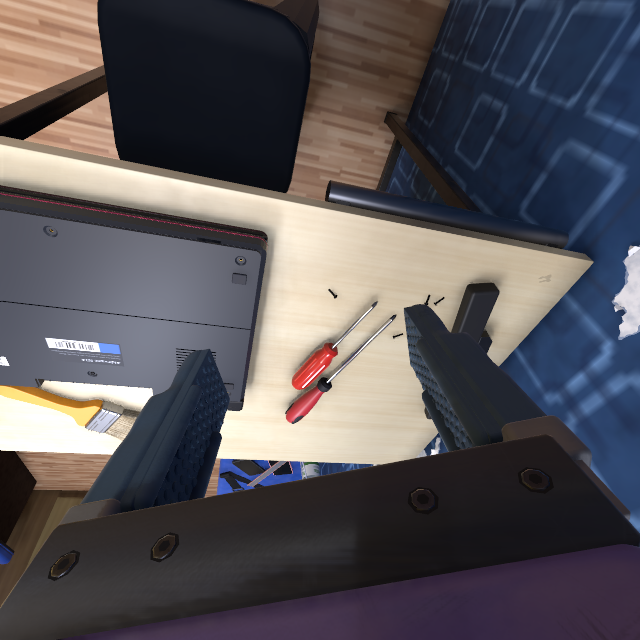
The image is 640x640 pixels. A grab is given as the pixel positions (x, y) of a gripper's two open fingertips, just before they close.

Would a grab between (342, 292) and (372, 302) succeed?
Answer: No

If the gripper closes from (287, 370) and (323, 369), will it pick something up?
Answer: Yes

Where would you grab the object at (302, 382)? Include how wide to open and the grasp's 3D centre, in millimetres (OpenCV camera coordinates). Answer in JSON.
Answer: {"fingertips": [[317, 337], [344, 348]], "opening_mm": 40, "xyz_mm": [14, 29, 431]}

